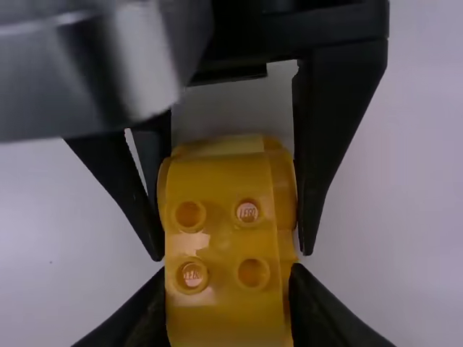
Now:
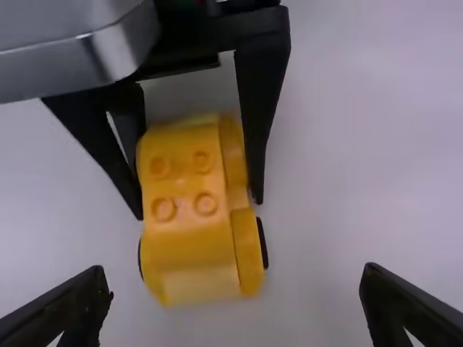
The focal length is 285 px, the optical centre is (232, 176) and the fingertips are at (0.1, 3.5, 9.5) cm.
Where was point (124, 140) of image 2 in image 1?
[145, 164]
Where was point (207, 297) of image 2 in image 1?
out of view
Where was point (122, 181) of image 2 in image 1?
[138, 215]
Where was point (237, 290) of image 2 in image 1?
out of view
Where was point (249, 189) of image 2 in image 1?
[294, 231]
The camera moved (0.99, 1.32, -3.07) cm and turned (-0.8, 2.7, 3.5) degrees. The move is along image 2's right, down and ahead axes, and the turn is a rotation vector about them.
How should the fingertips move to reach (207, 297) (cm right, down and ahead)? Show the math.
Match in image 1: out of view, so can't triangulate
Estimated depth ≈ 12.8 cm
Right of the camera = (x − centre x) × depth / focal length = (207 − 232) × 12.8 / 285 = -1.1 cm
Down from the camera = (y − centre y) × depth / focal length = (297 − 176) × 12.8 / 285 = 5.4 cm
Offset = (right, down, depth) − fingertips = (-1.1, 5.4, 12.8) − (0.1, 3.5, 9.5) = (-1.2, 1.9, 3.3) cm
Between the fingers? no
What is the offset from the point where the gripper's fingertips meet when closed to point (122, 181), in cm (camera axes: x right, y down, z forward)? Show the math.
Match in image 1: (138, 215)
Lens distortion: small
Without the rotation = (138, 215) rotated by (0.8, -2.7, -3.5) degrees = (126, 218)
Disparity in y = 218 − 181 = 37 px
Pixels from centre = 218 − 176 = 42 px
Depth = (focal length × move down − pixels from centre × move ahead) / disparity = (285 × 1.32 − 42 × (-3.07)) / 37 = (376.2 − (-128.94)) / 37 = 505.14 / 37 = 13.7 cm
Right of the camera = (x − centre x) × depth / focal length = (122 − 232) × 13.7 / 285 = -5.3 cm
Down from the camera = (y − centre y) × depth / focal length = (181 − 176) × 13.7 / 285 = 0.2 cm
Offset = (right, down, depth) − fingertips = (-5.3, 0.2, 13.7) − (0.1, 3.5, 9.5) = (-5.4, -3.3, 4.2) cm
Between the fingers? no
